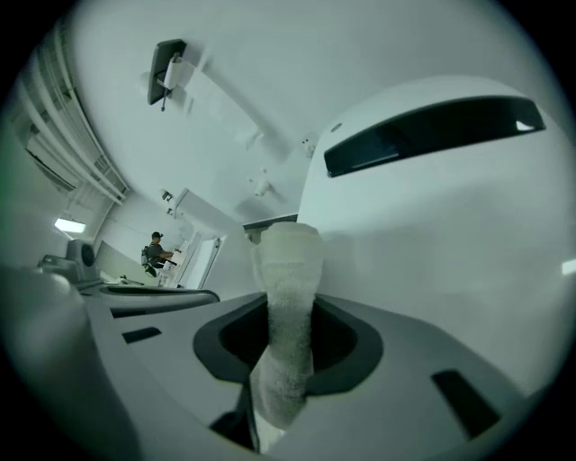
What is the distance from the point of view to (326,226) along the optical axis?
0.140 metres

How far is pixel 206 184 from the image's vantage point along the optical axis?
93.8cm

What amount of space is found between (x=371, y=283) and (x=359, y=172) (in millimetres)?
111

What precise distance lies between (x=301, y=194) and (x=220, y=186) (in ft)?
1.991

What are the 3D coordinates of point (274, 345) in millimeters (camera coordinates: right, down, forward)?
(-12, 87, 83)

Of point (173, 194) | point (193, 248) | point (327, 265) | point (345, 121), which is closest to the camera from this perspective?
point (327, 265)

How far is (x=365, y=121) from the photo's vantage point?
0.129m

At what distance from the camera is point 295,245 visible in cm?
9.0

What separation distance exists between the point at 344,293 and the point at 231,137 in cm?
66.7

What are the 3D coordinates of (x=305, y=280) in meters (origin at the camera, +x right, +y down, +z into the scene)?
(0.010, 0.033, 0.083)

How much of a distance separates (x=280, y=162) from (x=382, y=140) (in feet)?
1.672

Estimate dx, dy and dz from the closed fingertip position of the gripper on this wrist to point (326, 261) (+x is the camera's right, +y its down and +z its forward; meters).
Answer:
(0.041, -0.022, 0.018)

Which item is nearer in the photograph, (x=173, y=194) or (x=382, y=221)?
(x=382, y=221)

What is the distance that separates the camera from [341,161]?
14.6 centimetres

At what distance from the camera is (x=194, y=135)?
525 millimetres

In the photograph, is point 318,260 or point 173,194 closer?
point 318,260

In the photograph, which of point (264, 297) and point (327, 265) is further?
point (327, 265)

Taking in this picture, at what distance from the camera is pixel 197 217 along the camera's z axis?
62.6cm

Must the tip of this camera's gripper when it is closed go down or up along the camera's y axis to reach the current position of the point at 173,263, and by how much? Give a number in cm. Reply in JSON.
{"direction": "down", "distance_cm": 28.9}

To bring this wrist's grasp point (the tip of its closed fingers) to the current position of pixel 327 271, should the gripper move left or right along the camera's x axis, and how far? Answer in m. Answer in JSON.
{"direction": "right", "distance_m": 0.041}

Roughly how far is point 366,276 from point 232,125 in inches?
21.88

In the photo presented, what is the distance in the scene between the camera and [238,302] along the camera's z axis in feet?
0.258

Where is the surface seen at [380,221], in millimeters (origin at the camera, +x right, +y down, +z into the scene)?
(76, -6, 102)

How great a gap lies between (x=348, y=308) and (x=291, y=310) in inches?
1.41

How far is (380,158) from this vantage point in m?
0.114

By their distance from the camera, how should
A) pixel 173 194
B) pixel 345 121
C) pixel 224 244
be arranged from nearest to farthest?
pixel 345 121
pixel 224 244
pixel 173 194

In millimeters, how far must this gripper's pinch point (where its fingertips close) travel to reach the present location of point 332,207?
99
